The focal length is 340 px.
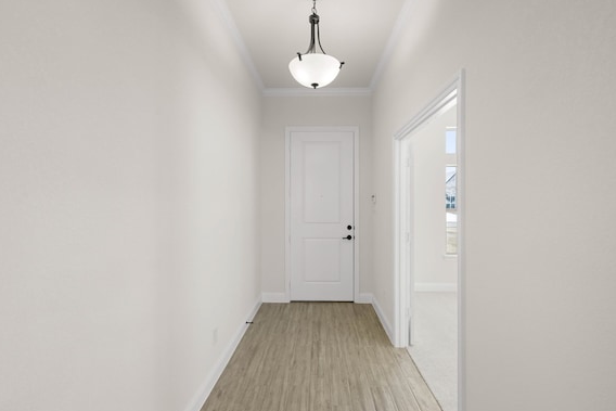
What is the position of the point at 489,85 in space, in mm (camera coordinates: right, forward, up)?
(744, 1397, 492)

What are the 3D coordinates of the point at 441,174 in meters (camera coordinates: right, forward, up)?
(2.05, 5.24, 0.48)

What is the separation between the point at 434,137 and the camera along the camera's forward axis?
524 centimetres

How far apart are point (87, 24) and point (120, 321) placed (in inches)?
41.6

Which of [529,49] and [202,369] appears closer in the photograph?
[529,49]

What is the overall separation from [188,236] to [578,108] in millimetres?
1855

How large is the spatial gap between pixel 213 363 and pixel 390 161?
2311mm

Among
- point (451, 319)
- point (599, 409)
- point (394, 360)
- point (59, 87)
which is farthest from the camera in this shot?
point (451, 319)

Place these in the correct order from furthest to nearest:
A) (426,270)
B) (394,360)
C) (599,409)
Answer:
(426,270) > (394,360) > (599,409)

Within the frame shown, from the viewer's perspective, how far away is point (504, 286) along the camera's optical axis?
1.29 metres

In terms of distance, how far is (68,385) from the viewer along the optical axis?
107cm

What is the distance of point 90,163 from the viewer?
1.16 m

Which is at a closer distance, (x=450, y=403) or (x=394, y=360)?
(x=450, y=403)

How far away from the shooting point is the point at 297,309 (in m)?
4.22

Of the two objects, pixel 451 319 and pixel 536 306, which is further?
pixel 451 319

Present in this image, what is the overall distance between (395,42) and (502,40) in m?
1.98

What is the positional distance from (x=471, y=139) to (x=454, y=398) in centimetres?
178

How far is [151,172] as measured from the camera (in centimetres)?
158

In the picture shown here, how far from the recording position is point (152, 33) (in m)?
1.60

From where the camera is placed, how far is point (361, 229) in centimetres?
448

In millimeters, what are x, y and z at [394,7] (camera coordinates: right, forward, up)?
(658, 2616, 1510)

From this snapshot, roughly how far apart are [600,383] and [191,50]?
7.69 feet

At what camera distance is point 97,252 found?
1.20 meters
